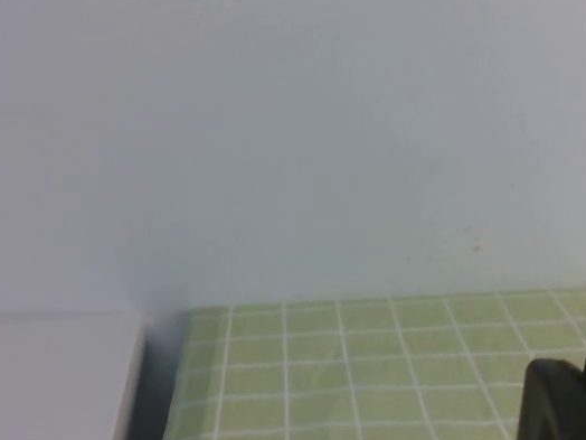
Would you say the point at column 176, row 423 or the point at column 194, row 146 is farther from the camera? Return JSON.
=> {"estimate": "point at column 194, row 146"}
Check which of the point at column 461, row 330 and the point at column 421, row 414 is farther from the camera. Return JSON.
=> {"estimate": "point at column 461, row 330"}
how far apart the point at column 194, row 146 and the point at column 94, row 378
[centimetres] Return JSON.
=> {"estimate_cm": 19.7}
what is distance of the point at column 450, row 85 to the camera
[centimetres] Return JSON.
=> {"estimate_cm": 53.2}
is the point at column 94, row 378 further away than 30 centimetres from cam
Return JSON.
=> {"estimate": true}
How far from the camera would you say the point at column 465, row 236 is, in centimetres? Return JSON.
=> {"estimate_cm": 59.4}
